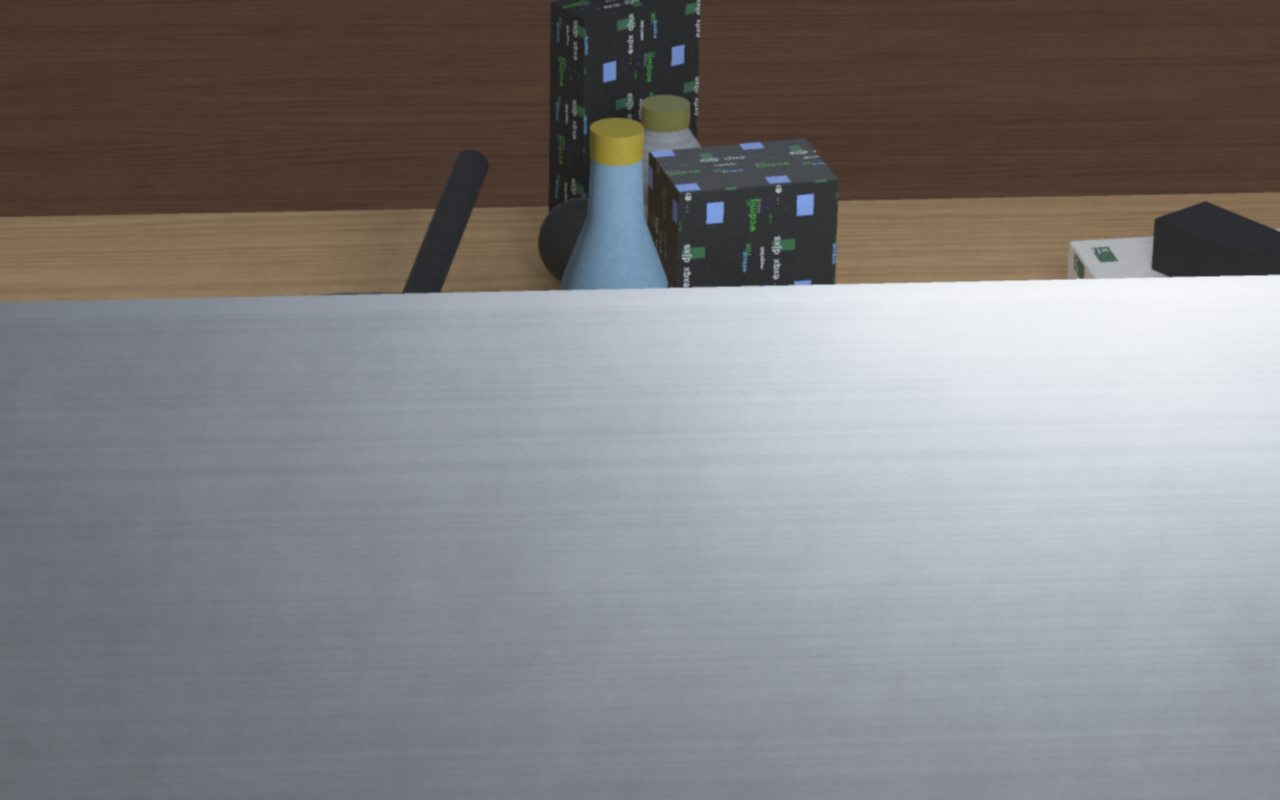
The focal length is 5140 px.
how far between the box located at (x=1213, y=244) and the spot at (x=540, y=251)
[meters]
Answer:
0.43 meters.
From the camera, how far is the box located at (x=1213, y=244) in meters?
Answer:
3.10 meters.
is the camera less than 1 meter away from the spot at (x=1270, y=648)
(Y/N)
Answer:
N.
